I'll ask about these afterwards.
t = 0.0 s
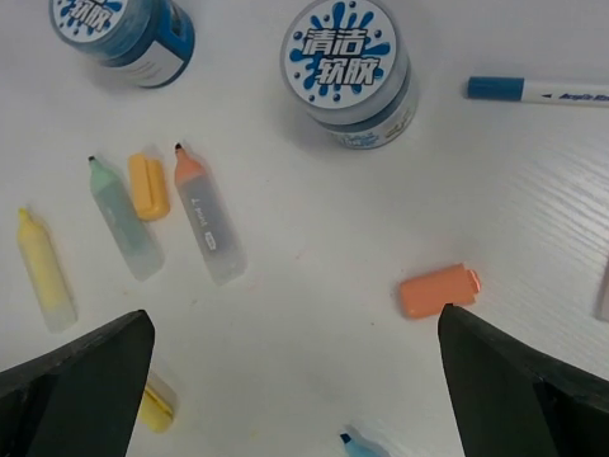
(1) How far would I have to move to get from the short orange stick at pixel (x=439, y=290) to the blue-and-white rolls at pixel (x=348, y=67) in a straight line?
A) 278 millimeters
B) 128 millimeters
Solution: B) 128 millimeters
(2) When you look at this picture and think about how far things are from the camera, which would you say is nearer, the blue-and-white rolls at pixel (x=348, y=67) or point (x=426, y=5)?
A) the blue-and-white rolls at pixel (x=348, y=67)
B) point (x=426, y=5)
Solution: A) the blue-and-white rolls at pixel (x=348, y=67)
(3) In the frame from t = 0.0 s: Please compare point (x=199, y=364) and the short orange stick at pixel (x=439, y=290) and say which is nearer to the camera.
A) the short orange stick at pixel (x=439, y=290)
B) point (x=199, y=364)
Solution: A) the short orange stick at pixel (x=439, y=290)
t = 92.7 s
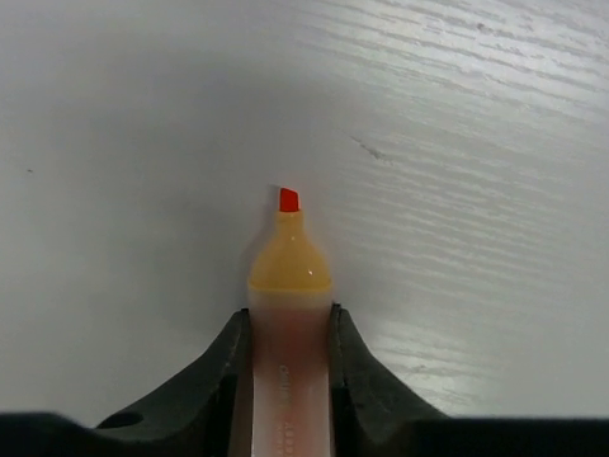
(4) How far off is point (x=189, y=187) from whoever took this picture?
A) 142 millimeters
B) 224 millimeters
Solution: A) 142 millimeters
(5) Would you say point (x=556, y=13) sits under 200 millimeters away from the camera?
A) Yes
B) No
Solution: A) Yes
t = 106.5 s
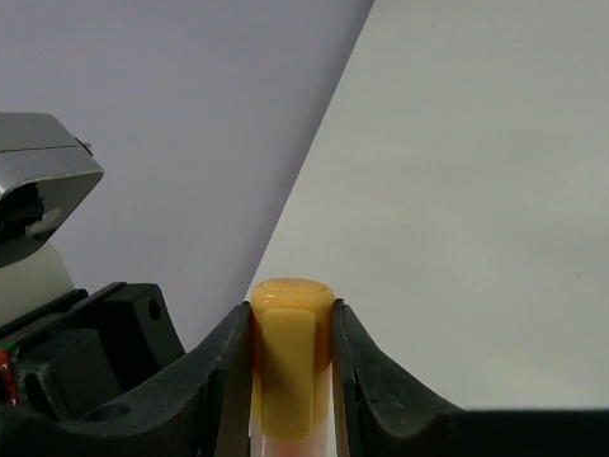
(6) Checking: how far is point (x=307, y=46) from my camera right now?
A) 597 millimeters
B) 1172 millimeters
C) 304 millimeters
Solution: A) 597 millimeters
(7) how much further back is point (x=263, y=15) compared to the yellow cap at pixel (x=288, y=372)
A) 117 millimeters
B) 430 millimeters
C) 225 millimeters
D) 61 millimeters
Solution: B) 430 millimeters
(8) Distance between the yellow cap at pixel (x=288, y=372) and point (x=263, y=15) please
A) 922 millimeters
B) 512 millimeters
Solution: B) 512 millimeters
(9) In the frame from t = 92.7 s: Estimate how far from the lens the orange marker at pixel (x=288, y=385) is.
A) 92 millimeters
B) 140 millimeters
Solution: B) 140 millimeters
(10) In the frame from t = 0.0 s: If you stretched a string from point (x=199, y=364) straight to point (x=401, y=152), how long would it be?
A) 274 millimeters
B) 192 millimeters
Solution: B) 192 millimeters
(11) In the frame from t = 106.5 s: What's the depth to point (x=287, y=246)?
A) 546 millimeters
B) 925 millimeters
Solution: A) 546 millimeters
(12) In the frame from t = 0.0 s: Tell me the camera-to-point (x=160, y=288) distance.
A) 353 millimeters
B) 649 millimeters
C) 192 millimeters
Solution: A) 353 millimeters
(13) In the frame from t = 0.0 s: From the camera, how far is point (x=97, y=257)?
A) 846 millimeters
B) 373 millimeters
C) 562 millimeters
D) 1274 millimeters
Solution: B) 373 millimeters
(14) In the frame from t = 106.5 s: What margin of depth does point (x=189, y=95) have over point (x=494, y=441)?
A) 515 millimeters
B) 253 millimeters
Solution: A) 515 millimeters
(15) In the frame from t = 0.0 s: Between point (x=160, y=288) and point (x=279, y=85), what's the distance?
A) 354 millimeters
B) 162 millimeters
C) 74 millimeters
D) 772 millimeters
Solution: B) 162 millimeters
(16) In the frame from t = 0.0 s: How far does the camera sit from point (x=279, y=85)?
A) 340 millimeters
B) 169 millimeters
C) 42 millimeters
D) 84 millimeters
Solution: A) 340 millimeters
